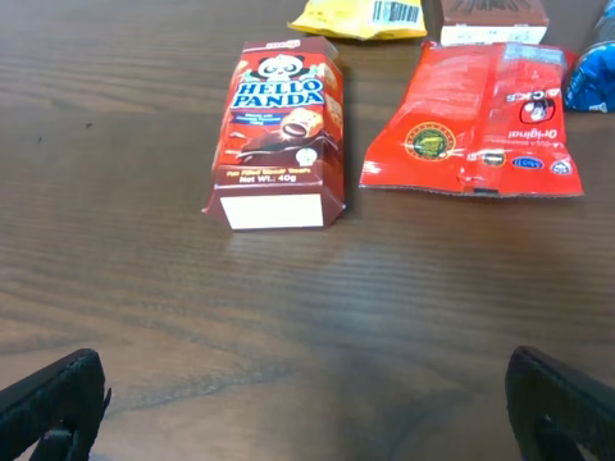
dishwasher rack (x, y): Not in view
pixel (328, 211) camera range (cm): 23
pixel of the red packet: (482, 122)
